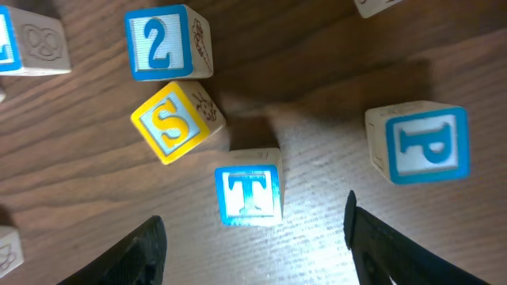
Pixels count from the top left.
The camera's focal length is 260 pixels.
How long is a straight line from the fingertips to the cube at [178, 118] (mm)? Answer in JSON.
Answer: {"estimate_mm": 62}
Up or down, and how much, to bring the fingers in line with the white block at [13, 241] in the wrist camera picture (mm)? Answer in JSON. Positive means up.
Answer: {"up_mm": -73}
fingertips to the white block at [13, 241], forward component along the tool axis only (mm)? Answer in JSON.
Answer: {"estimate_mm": 67}
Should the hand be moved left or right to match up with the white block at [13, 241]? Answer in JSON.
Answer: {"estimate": "left"}
